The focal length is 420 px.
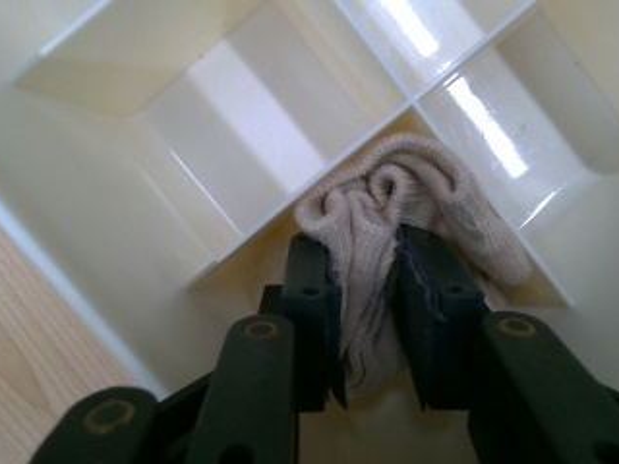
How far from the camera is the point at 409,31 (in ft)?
0.428

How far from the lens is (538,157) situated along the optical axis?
132mm

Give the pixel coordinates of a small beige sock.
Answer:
[401, 205]

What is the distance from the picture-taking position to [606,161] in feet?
0.423

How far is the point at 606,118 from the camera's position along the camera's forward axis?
129 mm

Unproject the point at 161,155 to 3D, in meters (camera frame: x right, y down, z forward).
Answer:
(-0.048, -0.025, 0.138)

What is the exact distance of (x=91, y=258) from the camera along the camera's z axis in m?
0.074

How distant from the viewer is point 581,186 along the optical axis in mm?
131

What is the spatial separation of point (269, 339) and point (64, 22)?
5.21 inches

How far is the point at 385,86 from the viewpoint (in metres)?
0.133

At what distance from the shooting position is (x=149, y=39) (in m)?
0.110

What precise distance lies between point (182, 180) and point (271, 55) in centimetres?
5.0

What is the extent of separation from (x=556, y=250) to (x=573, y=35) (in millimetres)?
65

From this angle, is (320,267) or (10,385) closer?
(320,267)

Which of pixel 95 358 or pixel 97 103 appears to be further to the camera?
pixel 95 358

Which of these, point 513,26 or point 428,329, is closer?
point 428,329

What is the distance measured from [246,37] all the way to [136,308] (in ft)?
0.316

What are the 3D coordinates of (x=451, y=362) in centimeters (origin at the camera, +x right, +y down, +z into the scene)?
(2.4, 2.2, 7.1)
